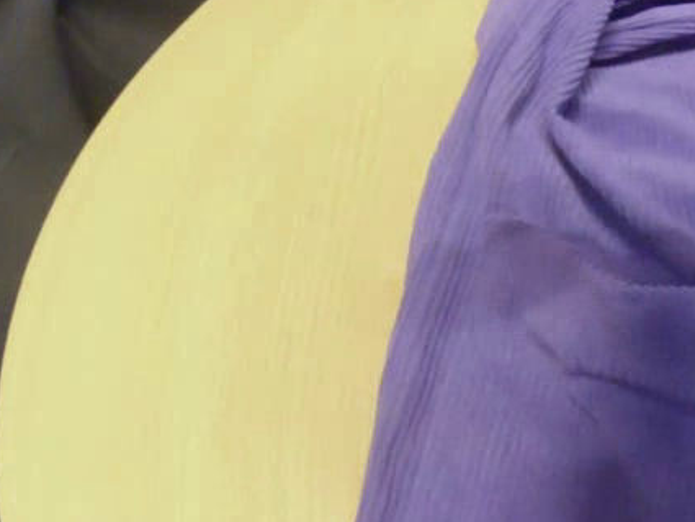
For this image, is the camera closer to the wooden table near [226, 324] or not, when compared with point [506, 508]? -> no
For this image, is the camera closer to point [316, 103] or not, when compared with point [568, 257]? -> no
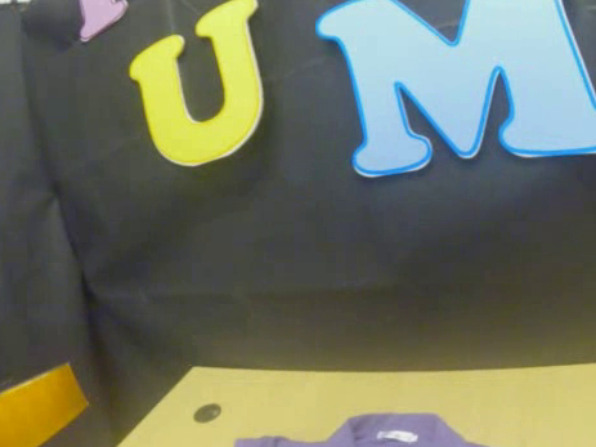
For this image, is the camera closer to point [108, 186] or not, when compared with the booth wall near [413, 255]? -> no
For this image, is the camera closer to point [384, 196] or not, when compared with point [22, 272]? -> yes
